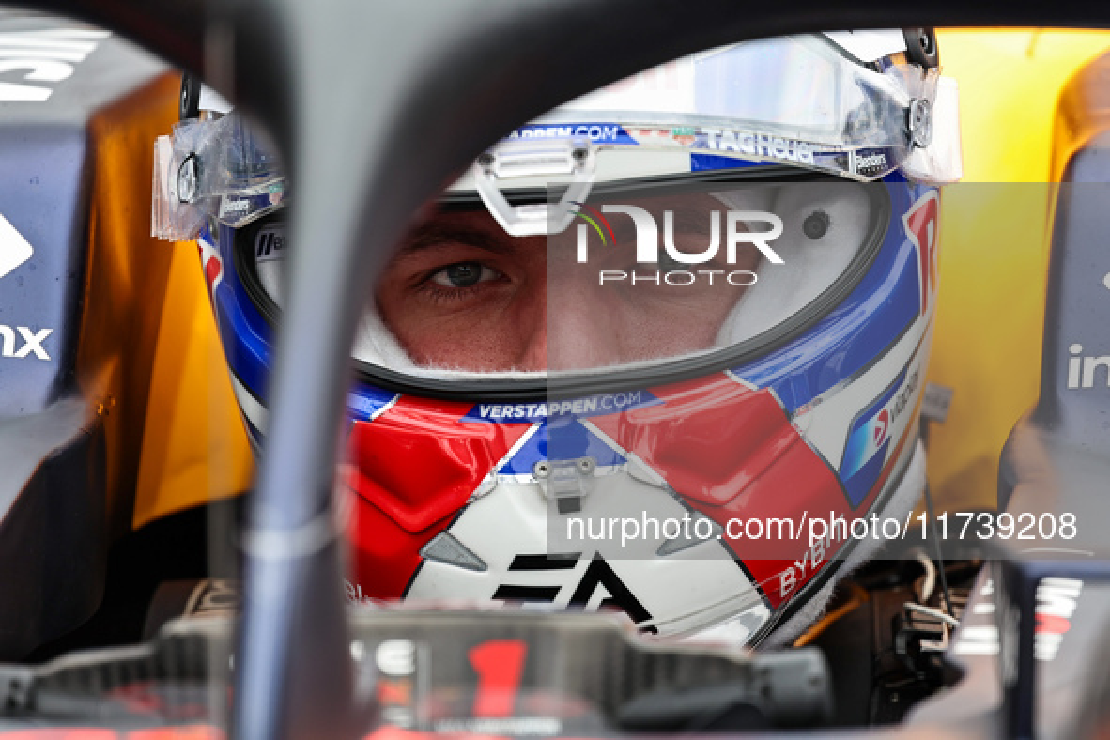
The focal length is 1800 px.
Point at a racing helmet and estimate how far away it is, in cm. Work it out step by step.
Pixel: (630, 339)
Edges: (252, 429), (934, 265)
Size in pixels = sqrt((934 - 252)**2 + (429 - 265)**2) = 701 px
True size ~ 25.0 cm
Depth = focal length * true size / size in pixels = 1800 * 25.0 / 701 = 64.2 cm
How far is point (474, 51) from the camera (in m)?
0.355
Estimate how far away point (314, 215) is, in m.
0.348
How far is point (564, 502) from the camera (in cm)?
62.3
